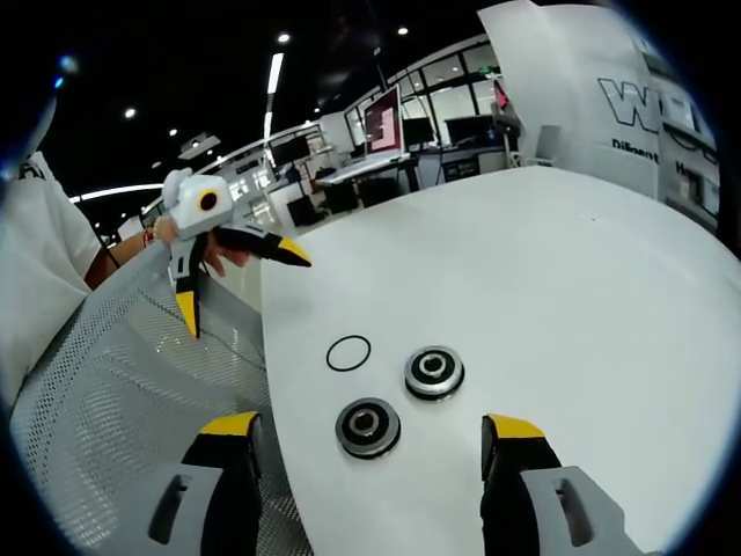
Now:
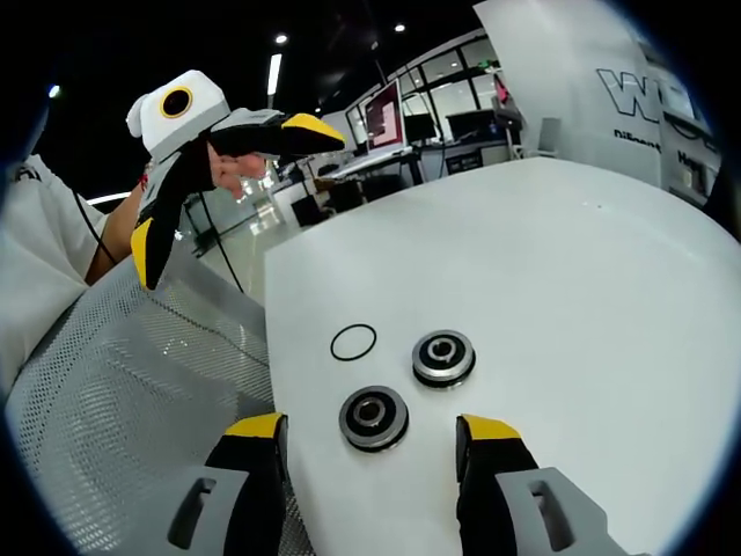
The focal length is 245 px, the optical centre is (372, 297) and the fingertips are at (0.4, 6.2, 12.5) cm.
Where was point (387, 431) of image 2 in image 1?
[381, 441]
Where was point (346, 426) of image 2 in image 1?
[343, 435]
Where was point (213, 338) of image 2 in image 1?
[205, 338]
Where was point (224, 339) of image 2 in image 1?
[214, 338]
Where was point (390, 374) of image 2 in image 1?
[384, 386]
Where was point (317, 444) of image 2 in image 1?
[315, 451]
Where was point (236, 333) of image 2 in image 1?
[229, 334]
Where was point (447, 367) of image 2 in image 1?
[437, 382]
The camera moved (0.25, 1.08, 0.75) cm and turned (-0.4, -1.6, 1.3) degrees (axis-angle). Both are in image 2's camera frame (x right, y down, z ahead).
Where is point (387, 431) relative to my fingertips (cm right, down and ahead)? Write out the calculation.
Same point in image 1: (381, 441)
Lens distortion: too large to triangulate
Depth by eye ~ 12.4 cm
Right of the camera ~ 0.9 cm
Down from the camera ~ 7.6 cm
Offset = (right, down, depth) - fingertips = (0.9, 7.6, 12.4) - (0.4, 6.2, 12.5) = (0.5, 1.4, -0.1) cm
Between the fingers? maybe
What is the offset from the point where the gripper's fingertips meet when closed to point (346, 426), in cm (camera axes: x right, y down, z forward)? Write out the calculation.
Same point in image 1: (343, 435)
Lens distortion: too large to triangulate
Depth by eye ~ 13.3 cm
Right of the camera ~ -1.6 cm
Down from the camera ~ 7.8 cm
Offset = (right, down, depth) - fingertips = (-1.6, 7.8, 13.3) - (0.4, 6.2, 12.5) = (-2.0, 1.6, 0.8) cm
Between the fingers? maybe
